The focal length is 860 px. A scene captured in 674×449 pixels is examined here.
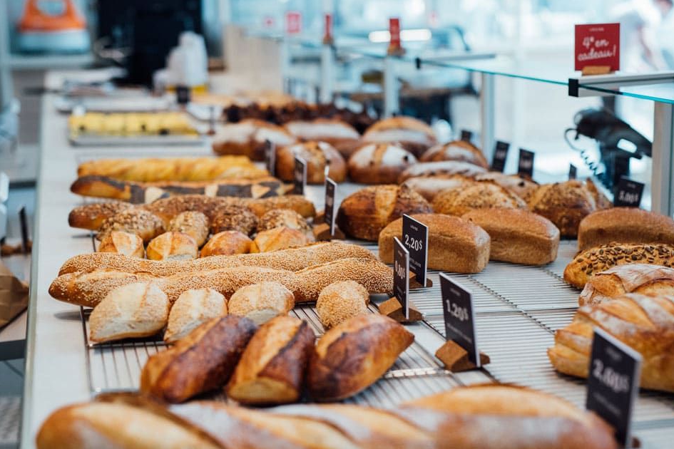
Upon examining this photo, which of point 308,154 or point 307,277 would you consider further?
point 308,154

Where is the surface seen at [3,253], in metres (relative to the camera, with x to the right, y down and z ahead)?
(-1.15, 0.10, 2.97)

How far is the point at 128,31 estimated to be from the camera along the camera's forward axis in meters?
6.82

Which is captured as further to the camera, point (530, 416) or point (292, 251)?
point (292, 251)

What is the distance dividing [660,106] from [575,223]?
324 millimetres

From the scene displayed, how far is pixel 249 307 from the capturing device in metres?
1.37

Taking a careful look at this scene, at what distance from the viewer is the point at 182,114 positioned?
4051mm

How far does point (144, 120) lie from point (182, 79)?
1838 mm

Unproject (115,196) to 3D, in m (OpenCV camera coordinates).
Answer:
(-0.60, -0.08, 2.34)

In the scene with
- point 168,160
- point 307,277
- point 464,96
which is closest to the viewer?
point 307,277

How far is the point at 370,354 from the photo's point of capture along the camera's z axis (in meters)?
1.19

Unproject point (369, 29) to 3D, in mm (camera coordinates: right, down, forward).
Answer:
(269, -1636, 7188)

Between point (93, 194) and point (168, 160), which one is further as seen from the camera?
point (168, 160)

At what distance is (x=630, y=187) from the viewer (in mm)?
2080

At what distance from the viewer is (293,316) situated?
59.3 inches

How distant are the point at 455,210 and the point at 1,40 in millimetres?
7782

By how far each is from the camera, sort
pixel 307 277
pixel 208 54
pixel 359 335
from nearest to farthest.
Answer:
pixel 359 335 < pixel 307 277 < pixel 208 54

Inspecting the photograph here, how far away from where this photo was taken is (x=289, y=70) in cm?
520

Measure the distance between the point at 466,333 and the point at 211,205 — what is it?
99 centimetres

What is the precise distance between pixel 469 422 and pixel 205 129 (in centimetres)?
315

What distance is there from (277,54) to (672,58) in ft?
11.8

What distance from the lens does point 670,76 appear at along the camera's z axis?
1960 mm

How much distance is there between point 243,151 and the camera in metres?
3.09
